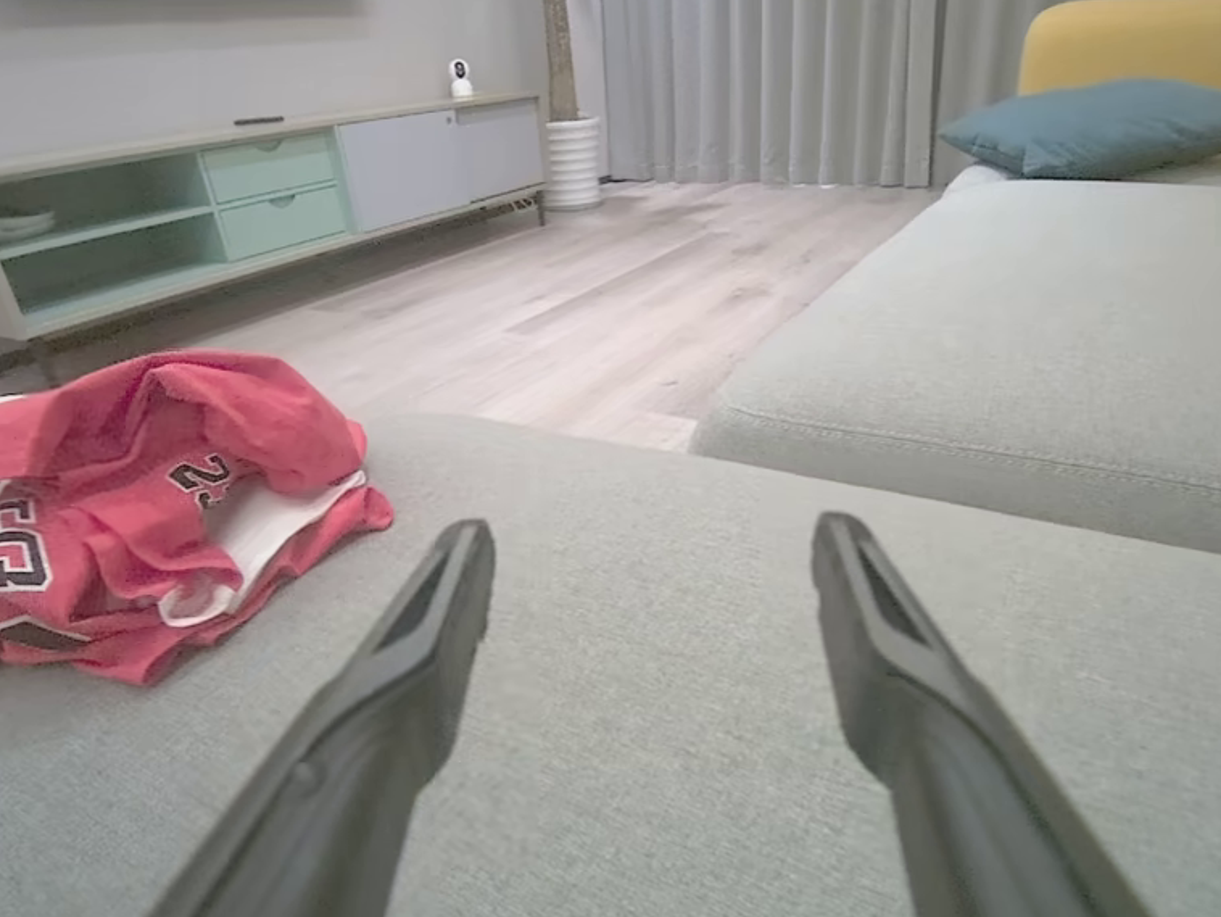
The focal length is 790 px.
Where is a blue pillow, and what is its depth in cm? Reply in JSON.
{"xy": [1131, 126], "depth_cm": 141.5}
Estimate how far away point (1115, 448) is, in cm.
54.8
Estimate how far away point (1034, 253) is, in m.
0.934
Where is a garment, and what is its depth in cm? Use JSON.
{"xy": [179, 464], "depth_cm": 39.6}
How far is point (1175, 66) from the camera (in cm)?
223.0
